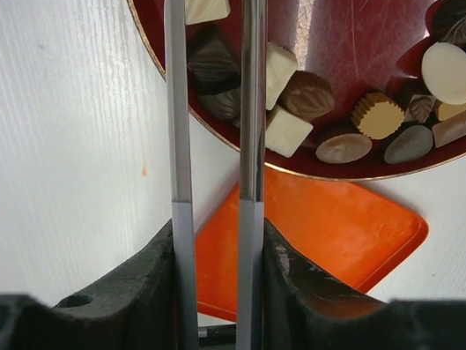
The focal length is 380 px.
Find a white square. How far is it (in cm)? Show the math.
Location: (287, 131)
Opposite edges: (274, 150), (294, 115)
Size in pixels = √((294 − 274)² + (150 − 115)²) = 40 px
Real size ≈ 2.6 cm
Distance = focal length × real size ÷ size in pixels = 380 × 2.6 ÷ 40 = 24.7 cm
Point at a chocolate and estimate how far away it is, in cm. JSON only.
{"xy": [461, 17], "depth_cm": 21.4}
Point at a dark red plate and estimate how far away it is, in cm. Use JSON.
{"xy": [346, 17], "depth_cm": 22.1}
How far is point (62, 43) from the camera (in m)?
0.21
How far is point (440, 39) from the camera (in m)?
0.23
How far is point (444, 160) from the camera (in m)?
0.27
